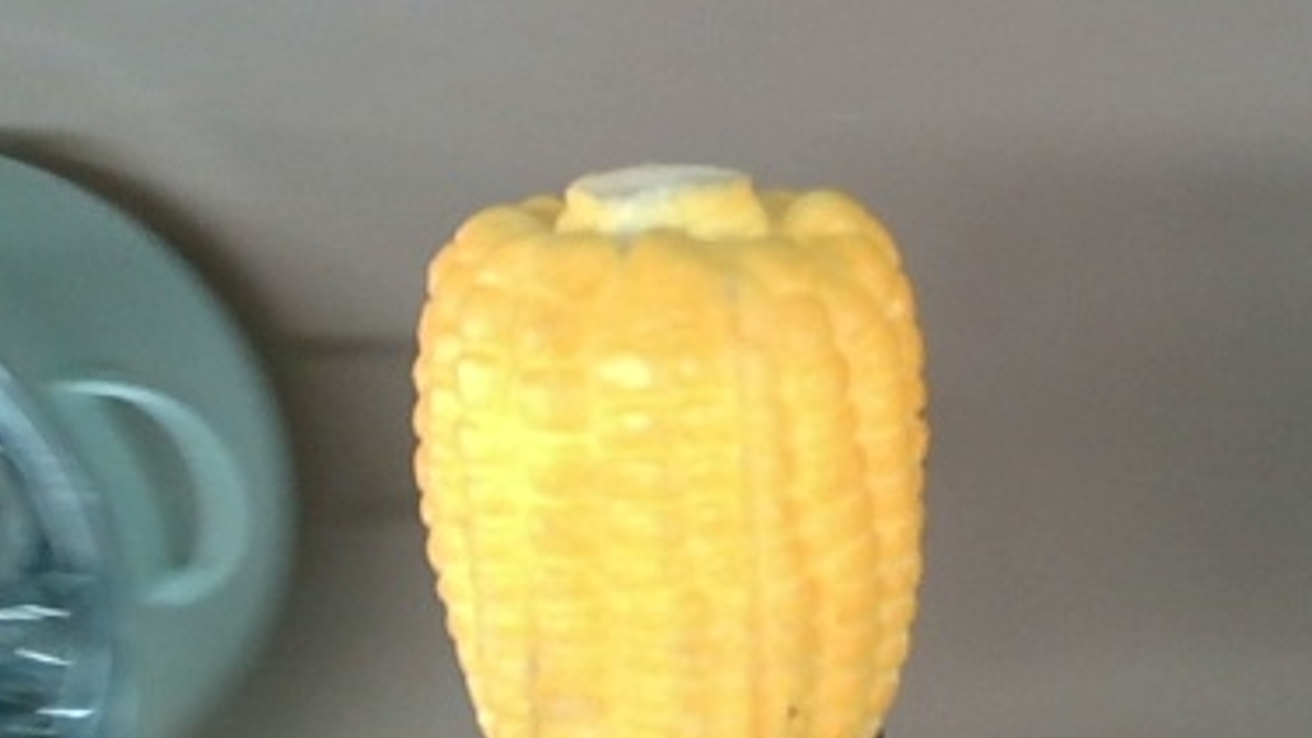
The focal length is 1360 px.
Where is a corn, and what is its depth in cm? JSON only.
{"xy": [666, 365], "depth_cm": 11.6}
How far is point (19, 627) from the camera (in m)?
0.404
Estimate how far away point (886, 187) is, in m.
0.481
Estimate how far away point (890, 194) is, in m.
0.481
